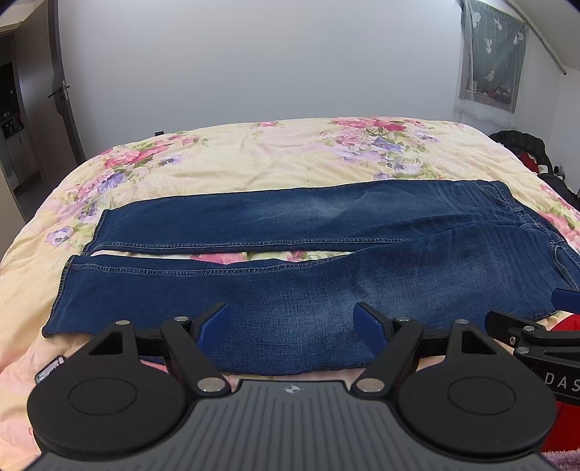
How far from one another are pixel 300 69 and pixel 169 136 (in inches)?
48.88

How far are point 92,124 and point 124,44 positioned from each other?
77.1 centimetres

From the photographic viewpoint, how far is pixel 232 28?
4.720 ft

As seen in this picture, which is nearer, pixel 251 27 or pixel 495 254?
pixel 495 254

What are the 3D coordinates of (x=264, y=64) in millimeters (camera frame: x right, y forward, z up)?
(-187, 1640, 1274)

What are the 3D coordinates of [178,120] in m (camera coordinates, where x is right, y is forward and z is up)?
(-0.891, 1.859, 0.960)

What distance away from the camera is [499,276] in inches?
13.27

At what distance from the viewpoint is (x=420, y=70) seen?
5.454 ft

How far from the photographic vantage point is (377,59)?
162.3 cm

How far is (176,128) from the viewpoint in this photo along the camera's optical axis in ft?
6.236

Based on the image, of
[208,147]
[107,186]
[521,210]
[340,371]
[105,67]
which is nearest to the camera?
[340,371]

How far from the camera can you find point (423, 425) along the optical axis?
1.69 inches

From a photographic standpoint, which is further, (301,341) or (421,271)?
(421,271)

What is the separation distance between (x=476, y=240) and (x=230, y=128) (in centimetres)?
85.9

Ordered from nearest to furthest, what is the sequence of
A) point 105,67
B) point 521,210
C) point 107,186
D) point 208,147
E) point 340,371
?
1. point 340,371
2. point 521,210
3. point 107,186
4. point 208,147
5. point 105,67

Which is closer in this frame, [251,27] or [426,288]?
[426,288]

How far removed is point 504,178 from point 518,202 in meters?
0.117

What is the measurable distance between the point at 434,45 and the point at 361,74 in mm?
723

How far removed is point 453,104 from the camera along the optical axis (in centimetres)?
184.8

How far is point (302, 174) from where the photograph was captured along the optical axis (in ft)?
2.039

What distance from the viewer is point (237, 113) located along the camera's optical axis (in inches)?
73.47

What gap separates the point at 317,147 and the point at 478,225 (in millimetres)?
486

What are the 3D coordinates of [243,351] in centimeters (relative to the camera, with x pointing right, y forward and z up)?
(-5.4, 28.6, -12.5)
